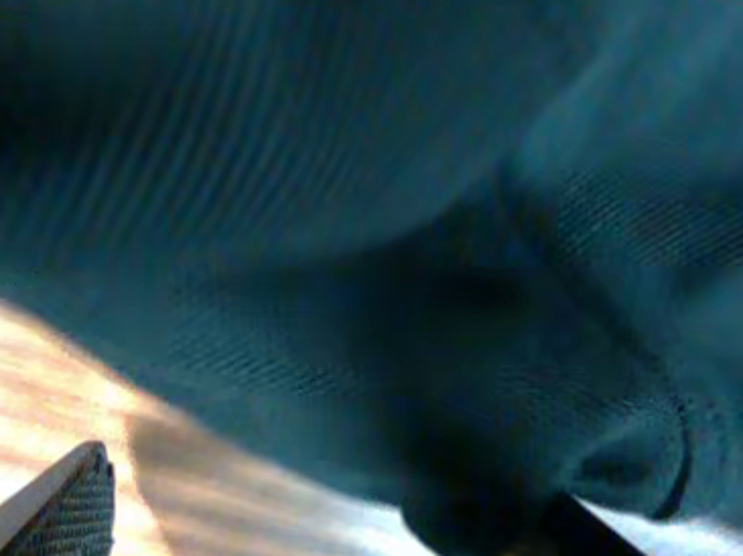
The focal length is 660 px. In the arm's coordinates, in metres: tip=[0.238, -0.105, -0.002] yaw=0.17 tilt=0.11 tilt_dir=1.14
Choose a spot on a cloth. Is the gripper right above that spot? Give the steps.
Cloth: pixel (449, 159)
Where the gripper would land: (289, 434)
Error right in the picture ≈ 0.023 m
Error up in the picture ≈ 0.043 m
Picture right, in the arm's axes = (cos(yaw), sin(yaw)) = (cos(0.17), sin(0.17)) = (0.986, 0.169)
Picture up, in the arm's axes = (-sin(yaw), cos(yaw)) = (-0.169, 0.986)
Move = error right * picture right + error up * picture up = 0.023 * (0.986, 0.169) + 0.043 * (-0.169, 0.986) = (0.015, 0.046) m
Target = tip + move = (0.238, -0.105) + (0.015, 0.046) = (0.253, -0.059) m
Length of the move = sqrt(0.015^2 + 0.046^2) = 0.048 m
Lined up (within 0.02 m)? 0.048 >= 0.02, so no
